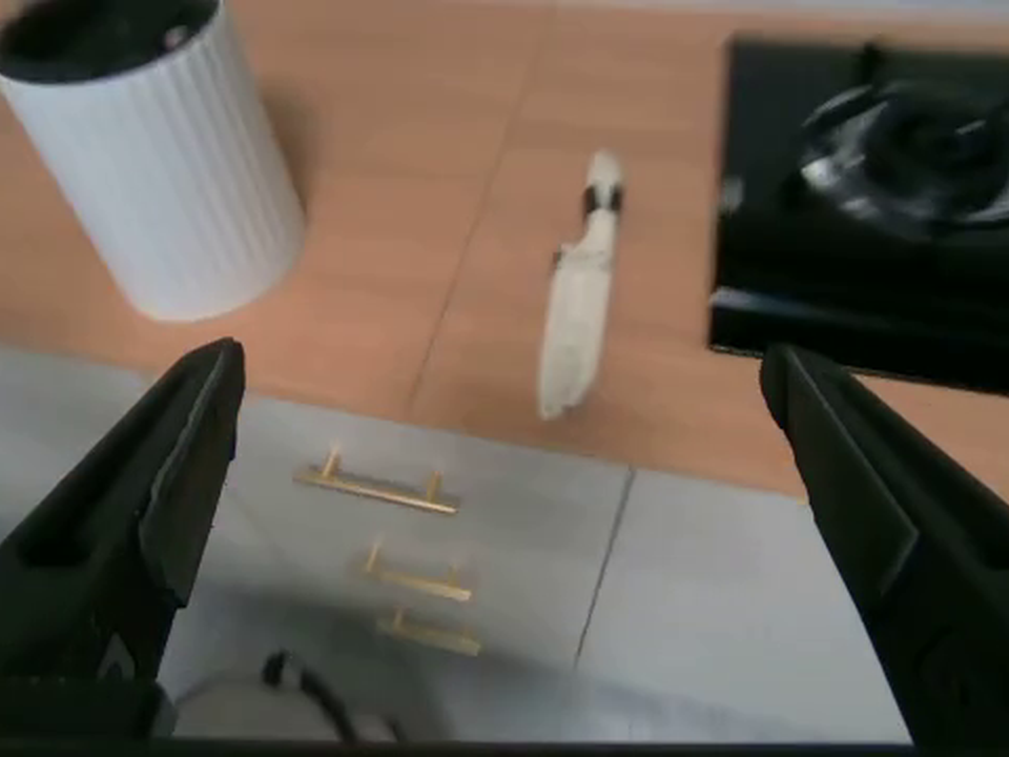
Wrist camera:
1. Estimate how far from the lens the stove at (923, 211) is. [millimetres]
Roughly 525 millimetres from the viewpoint.
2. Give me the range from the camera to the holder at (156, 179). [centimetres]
I'd estimate 41.7 centimetres.
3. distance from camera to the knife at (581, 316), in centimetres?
It's about 48.5 centimetres away.
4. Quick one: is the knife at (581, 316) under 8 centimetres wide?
Yes
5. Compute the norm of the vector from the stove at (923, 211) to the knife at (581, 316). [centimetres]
roughly 28.9 centimetres
